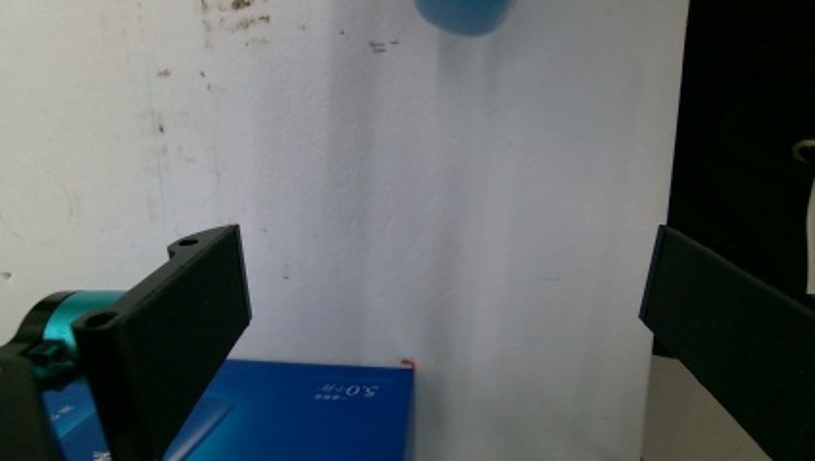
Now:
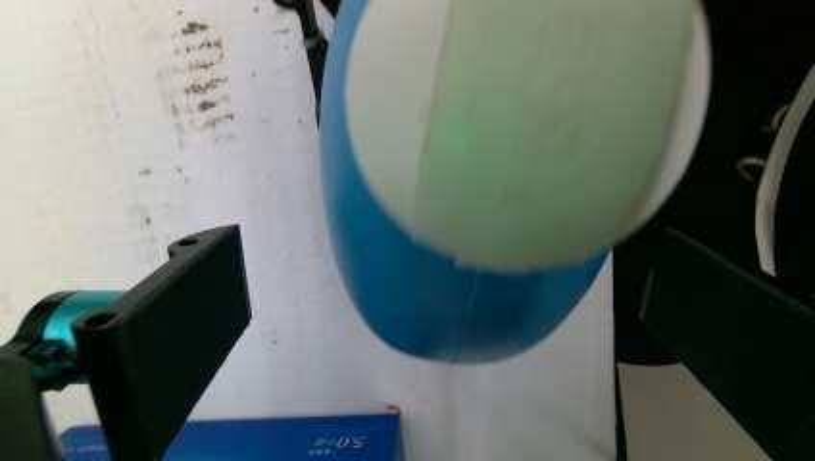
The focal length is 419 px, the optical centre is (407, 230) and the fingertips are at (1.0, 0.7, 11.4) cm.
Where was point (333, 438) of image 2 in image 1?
[342, 385]
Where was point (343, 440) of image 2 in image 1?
[353, 388]
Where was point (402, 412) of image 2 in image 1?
[417, 367]
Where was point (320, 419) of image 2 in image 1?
[326, 367]
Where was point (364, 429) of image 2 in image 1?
[376, 380]
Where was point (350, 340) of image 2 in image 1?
[369, 283]
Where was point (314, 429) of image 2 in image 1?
[321, 375]
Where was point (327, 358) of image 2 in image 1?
[342, 300]
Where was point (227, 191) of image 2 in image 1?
[253, 103]
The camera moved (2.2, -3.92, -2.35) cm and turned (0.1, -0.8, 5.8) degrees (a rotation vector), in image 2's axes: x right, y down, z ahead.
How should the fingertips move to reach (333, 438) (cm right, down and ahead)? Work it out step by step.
Same point in image 1: (342, 385)
Lens distortion: small
Without the rotation = (342, 385) rotated by (-0.1, 0.8, -5.8) degrees = (364, 391)
Parallax in y = 391 - 438 = -47 px
Pixels from centre = 391 - 230 = 161 px
Depth = (focal length * move down - pixels from centre * move ahead) / parallax = (419 * (-3.92) - 161 * (-2.35)) / (-47) = (-1642.48 - (-378.35)) / (-47) = -1264.13 / (-47) = 26.9 cm
Right of the camera = (x - centre x) * depth / focal length = (333 - 407) * 26.9 / 419 = -4.8 cm
Down from the camera = (y - centre y) * depth / focal length = (438 - 230) * 26.9 / 419 = 13.4 cm
Offset = (right, down, depth) - fingertips = (-4.8, 13.4, 26.9) - (1.0, 0.7, 11.4) = (-5.8, 12.7, 15.5) cm
Is that point where the fingertips would close? no
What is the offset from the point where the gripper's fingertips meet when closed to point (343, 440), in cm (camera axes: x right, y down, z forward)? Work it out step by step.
Same point in image 1: (353, 388)
Lens distortion: small
Without the rotation = (353, 388) rotated by (-0.1, 0.8, -5.8) degrees = (375, 393)
Parallax in y = 393 - 440 = -47 px
Pixels from centre = 393 - 230 = 163 px
Depth = (focal length * move down - pixels from centre * move ahead) / parallax = (419 * (-3.92) - 163 * (-2.35)) / (-47) = (-1642.48 - (-383.05)) / (-47) = -1259.43 / (-47) = 26.8 cm
Right of the camera: about -4.2 cm
Down from the camera: about 13.6 cm
Offset = (right, down, depth) - fingertips = (-4.2, 13.6, 26.8) - (1.0, 0.7, 11.4) = (-5.2, 12.9, 15.4) cm
Is that point where the fingertips would close? no
